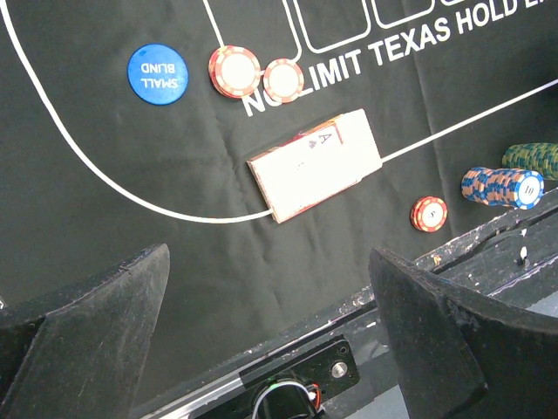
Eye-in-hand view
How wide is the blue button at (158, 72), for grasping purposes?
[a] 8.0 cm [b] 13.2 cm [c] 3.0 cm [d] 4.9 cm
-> d
